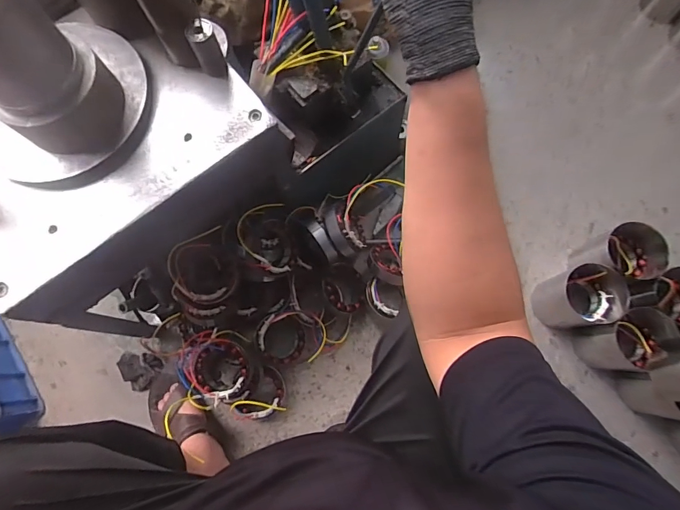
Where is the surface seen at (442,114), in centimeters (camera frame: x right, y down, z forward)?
(8.1, -11.1, 31.6)

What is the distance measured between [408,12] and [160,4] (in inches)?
15.43

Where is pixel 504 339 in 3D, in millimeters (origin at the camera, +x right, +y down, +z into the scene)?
(145, 74, 352)

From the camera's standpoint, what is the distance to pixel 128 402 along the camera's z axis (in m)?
0.903

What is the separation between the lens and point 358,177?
974 millimetres

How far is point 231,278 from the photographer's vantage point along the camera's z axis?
2.649 feet

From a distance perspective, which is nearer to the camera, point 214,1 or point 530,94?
point 214,1

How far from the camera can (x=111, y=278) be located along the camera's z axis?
66.4 cm

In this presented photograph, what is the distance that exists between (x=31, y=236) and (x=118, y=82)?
0.250 metres

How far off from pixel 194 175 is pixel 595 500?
55.7 cm

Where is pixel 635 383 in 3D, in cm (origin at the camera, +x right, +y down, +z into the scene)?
(60.5, 26.2, 82.1)

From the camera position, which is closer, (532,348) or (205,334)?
(532,348)

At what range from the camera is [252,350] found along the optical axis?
0.856 m

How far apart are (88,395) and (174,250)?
0.447 metres

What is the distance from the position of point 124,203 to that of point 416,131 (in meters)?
0.426

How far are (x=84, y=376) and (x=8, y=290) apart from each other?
0.480 meters

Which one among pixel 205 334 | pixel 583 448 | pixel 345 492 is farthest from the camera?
pixel 205 334

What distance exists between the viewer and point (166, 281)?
32.33 inches

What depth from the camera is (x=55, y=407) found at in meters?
0.912

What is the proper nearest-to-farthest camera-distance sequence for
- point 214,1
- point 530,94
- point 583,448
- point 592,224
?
point 583,448 → point 214,1 → point 592,224 → point 530,94

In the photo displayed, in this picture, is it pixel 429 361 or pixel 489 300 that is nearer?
pixel 489 300

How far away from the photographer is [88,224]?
21.68 inches

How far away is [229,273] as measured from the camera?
0.807 m
